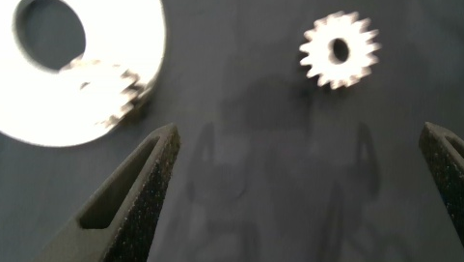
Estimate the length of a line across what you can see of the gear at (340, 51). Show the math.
Actual size ≈ 4.2 cm
Endpoints: (324, 18), (356, 82)
Size in the image = √((356 − 324)² + (82 − 18)²) = 72 px
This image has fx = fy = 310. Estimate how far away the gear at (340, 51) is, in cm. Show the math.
Distance = focal length × actual size / size in the image = 310 × 4.2 / 72 = 18.1 cm
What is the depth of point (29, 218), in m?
0.221
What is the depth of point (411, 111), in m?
0.208
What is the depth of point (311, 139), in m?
0.212
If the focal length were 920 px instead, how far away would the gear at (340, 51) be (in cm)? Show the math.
Distance = focal length × actual size / size in the image = 920 × 4.2 / 72 = 53.7 cm
